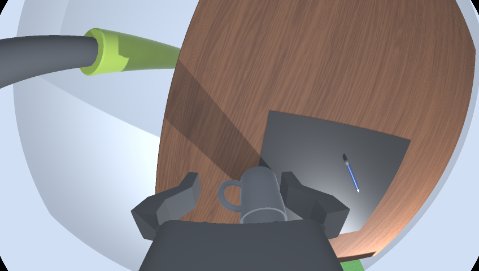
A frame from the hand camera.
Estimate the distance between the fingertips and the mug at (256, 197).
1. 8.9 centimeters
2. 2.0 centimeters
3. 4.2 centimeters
1
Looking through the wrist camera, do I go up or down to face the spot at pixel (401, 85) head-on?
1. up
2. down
1
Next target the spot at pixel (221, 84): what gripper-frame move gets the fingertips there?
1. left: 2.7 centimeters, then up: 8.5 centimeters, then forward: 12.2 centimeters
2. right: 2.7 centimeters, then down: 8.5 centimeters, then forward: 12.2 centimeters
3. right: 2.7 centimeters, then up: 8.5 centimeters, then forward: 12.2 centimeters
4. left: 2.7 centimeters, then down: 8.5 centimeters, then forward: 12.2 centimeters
1
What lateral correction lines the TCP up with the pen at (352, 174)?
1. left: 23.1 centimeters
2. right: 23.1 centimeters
2
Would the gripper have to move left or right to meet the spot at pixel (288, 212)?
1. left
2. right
2
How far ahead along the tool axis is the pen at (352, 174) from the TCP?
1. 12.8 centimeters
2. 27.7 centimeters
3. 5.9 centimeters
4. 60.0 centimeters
1
